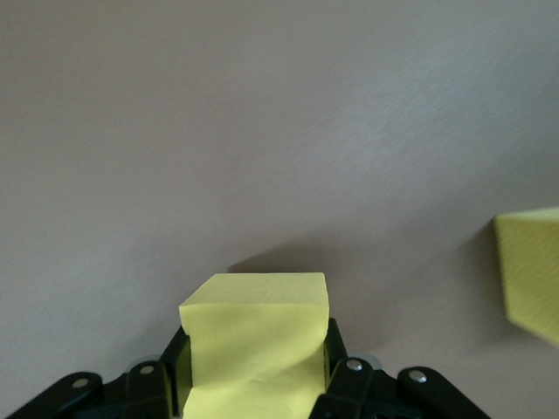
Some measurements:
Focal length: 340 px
What depth would a depth sensor at the camera report for the yellow block @ (255, 335)? Use inches. Tell me briefly.
Answer: Roughly 5.1 inches from the viewpoint.
Guess how far the point at (404, 62) is from the lens. Use inches. Answer in a sentence.
Answer: The point at (404, 62) sits about 7.6 inches away.
Measure the yellow block @ (255, 335) to the point at (67, 290), straight line. Use inches. Answer in a sentence.
Answer: My estimate is 5.8 inches.
What depth would a depth sensor at the camera report for the point at (67, 290)? Use inches. Tell me briefly.
Answer: Roughly 8.2 inches.
How far away from the viewer does the point at (185, 342) sit? Use inches. Tell me briefly.
Answer: Maybe 5.3 inches.
